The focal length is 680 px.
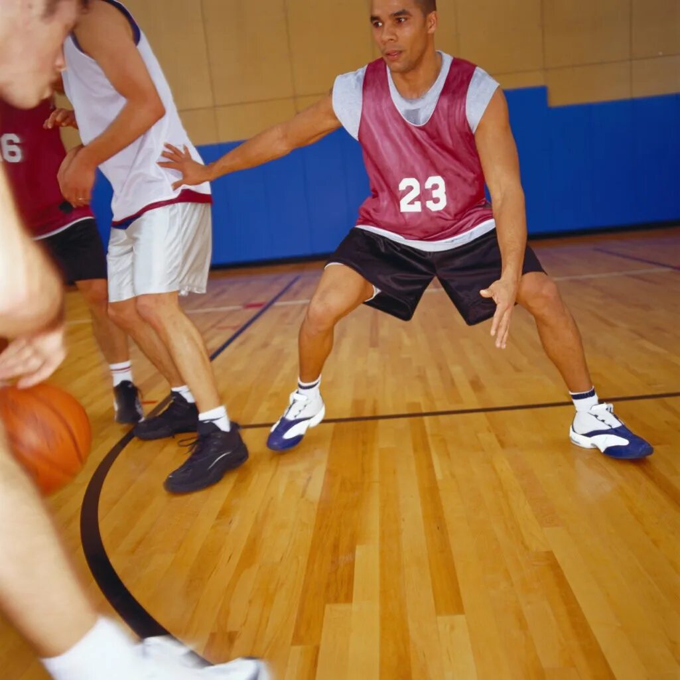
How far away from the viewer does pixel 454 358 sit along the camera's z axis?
3.69 metres

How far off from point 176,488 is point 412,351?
2016mm

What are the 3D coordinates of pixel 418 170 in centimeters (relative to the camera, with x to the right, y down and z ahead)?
(27, -59, 235)

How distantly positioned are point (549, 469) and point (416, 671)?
103 centimetres

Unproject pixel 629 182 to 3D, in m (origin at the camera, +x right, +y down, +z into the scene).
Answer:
(3.76, -2.05, 8.80)

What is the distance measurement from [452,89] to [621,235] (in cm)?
746

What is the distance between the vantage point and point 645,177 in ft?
28.8

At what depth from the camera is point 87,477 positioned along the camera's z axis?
244 cm

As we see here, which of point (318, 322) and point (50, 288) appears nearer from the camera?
point (50, 288)

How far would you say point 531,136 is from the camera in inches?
347

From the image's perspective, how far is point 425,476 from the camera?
7.25 feet

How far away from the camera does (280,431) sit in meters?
2.53

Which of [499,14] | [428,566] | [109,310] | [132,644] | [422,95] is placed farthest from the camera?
[499,14]

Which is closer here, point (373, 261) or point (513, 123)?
point (373, 261)

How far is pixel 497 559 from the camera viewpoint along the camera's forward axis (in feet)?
5.49

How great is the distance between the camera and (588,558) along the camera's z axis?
1.65 m

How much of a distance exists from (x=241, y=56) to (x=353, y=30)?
1.49 metres

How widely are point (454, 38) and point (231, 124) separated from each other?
309cm

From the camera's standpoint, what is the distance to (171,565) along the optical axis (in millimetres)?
1800

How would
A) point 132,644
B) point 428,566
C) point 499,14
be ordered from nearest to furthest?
point 132,644 → point 428,566 → point 499,14

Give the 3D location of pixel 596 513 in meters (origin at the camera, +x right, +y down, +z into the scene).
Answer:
(0.71, 0.48, 1.87)

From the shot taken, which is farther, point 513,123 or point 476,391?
point 513,123

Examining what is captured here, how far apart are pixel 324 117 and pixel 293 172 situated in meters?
6.78
